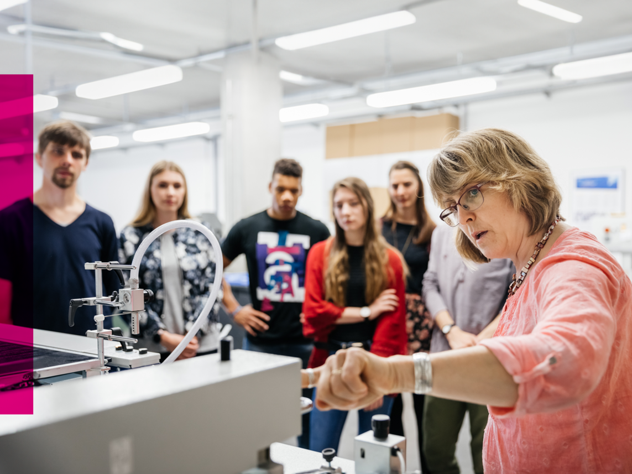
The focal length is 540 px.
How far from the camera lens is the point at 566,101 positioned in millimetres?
6209

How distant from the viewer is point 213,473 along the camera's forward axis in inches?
29.3

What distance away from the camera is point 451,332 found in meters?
2.17

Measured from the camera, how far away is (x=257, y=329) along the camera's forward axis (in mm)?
2514

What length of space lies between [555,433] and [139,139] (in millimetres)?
6489

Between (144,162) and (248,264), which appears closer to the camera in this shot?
(248,264)

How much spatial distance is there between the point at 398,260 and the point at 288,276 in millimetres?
537

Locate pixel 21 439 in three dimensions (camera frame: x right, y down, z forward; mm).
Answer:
(-334, 231, 627)

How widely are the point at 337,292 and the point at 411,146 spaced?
16.6 feet

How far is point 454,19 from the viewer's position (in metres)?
5.03

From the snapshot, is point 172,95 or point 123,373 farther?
point 172,95

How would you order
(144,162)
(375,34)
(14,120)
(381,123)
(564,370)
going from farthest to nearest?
(144,162) → (381,123) → (375,34) → (14,120) → (564,370)

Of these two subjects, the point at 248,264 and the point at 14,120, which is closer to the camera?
the point at 248,264

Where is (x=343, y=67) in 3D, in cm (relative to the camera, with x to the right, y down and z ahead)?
(34, -214, 674)

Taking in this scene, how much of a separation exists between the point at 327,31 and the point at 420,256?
2611 mm

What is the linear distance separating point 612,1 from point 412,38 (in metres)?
1.89

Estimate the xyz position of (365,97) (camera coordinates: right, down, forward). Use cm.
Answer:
(65, -185, 704)

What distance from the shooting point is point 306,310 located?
2.29m

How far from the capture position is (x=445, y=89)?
4.51 m

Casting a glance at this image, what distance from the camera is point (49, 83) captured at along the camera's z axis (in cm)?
597

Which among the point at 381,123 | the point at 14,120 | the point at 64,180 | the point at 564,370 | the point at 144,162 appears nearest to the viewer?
the point at 564,370

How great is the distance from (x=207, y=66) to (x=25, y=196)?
484 cm

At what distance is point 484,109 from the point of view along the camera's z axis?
685cm
